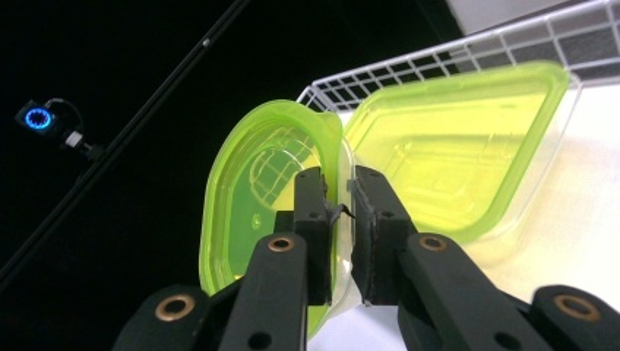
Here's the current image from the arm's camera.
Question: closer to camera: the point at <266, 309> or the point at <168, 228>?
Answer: The point at <266, 309>.

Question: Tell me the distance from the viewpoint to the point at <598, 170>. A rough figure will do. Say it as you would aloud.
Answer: Sixteen centimetres.

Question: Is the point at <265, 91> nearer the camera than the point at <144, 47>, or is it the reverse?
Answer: The point at <144, 47>.

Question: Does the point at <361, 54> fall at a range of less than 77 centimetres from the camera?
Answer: No.

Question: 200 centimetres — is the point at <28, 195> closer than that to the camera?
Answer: Yes.

